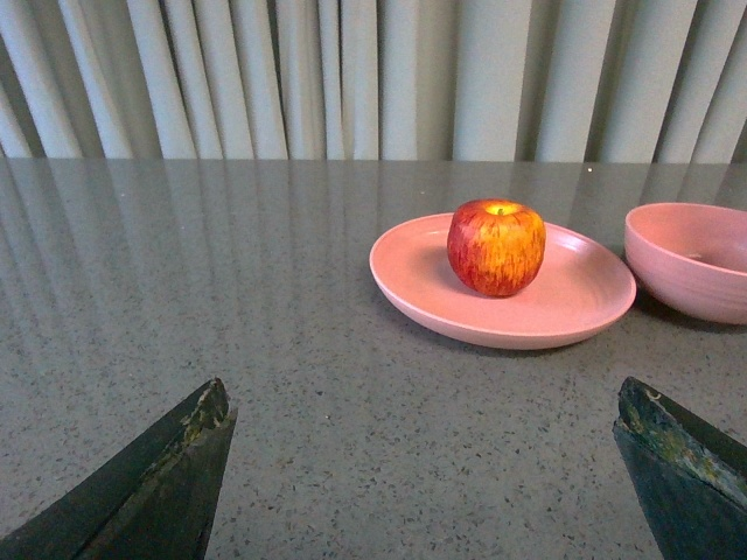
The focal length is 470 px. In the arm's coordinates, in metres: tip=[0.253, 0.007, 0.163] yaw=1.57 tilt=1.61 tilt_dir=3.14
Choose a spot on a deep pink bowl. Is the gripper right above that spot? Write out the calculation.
Deep pink bowl: pixel (689, 263)
Going straight down, the gripper lands: below the picture
Offset right in the picture ≈ 0.194 m
Offset up in the picture ≈ 0.186 m
Picture right, in the arm's axes = (cos(yaw), sin(yaw)) = (cos(1.57), sin(1.57)) = (0.001, 1.000)
Picture up, in the arm's axes = (-sin(yaw), cos(yaw)) = (-1.000, 0.001)
Move = offset right × picture right + offset up × picture up = 0.194 × (0.001, 1.000) + 0.186 × (-1.000, 0.001) = (-0.186, 0.194) m
Target = tip + move = (0.253, 0.007) + (-0.186, 0.194) = (0.067, 0.201) m
Distance to move = √((-0.186)² + 0.194²) = 0.269 m
Lined up (within 0.02 m)? 0.269 ≥ 0.02, so no
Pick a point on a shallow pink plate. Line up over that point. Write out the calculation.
Shallow pink plate: pixel (409, 263)
Going straight down, the gripper lands: below the picture
Offset right in the picture ≈ 0.024 m
Offset up in the picture ≈ 0.275 m
Picture right, in the arm's axes = (cos(yaw), sin(yaw)) = (cos(1.57), sin(1.57)) = (0.001, 1.000)
Picture up, in the arm's axes = (-sin(yaw), cos(yaw)) = (-1.000, 0.001)
Move = offset right × picture right + offset up × picture up = 0.024 × (0.001, 1.000) + 0.275 × (-1.000, 0.001) = (-0.275, 0.024) m
Target = tip + move = (0.253, 0.007) + (-0.275, 0.024) = (-0.022, 0.031) m
Distance to move = √((-0.275)² + 0.024²) = 0.276 m
Lined up to begin with (within 0.02 m)? 0.276 ≥ 0.02, so no
